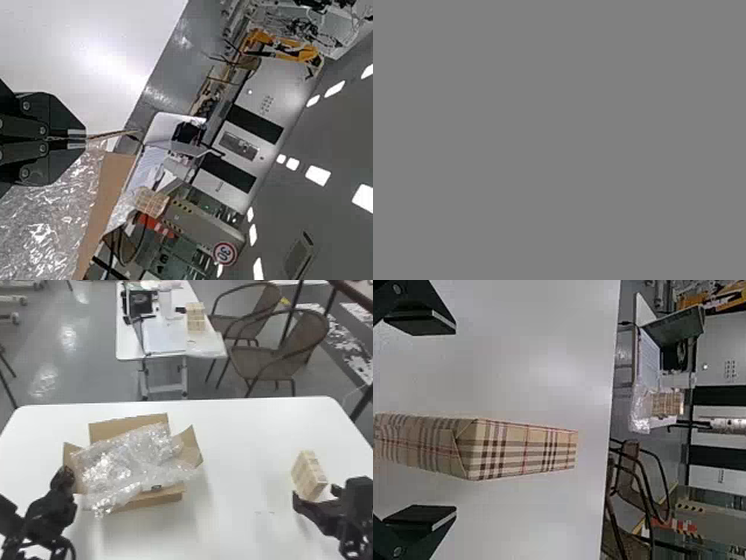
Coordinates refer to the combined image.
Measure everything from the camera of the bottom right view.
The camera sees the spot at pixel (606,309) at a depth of 51.5 cm.
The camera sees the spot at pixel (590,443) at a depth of 47.8 cm.
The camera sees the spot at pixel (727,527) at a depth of 639.8 cm.
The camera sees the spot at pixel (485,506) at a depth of 27.3 cm.
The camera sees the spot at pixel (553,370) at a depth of 36.5 cm.
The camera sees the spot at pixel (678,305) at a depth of 572.9 cm.
